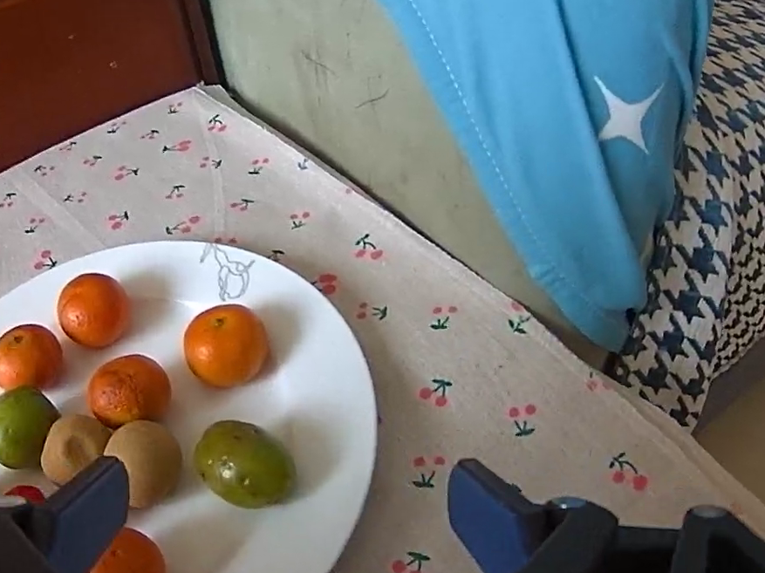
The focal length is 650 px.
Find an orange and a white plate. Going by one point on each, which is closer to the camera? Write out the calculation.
Orange: at (225, 341), depth ≈ 23.7 cm
White plate: at (244, 569), depth ≈ 19.5 cm
Depths: 19.5 < 23.7
Closer: white plate
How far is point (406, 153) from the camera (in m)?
0.265
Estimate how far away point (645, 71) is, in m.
0.159
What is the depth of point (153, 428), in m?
0.218
